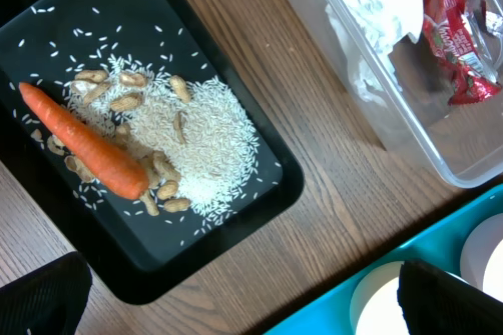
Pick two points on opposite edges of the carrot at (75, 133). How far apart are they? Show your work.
Physical span ≈ 13.6 cm
Endpoints: (19, 84), (141, 192)
Apparent span = √((141 − 19)² + (192 − 84)²) = 163 px
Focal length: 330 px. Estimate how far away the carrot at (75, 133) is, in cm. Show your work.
Distance from the camera = focal length × physical span / apparent span = 330 × 13.6 / 163 = 27.5 cm
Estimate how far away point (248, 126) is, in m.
0.29
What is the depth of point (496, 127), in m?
0.30
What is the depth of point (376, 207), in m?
0.32
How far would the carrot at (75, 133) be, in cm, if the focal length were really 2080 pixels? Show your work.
Distance from the camera = focal length × physical span / apparent span = 2080 × 13.6 / 163 = 173.5 cm
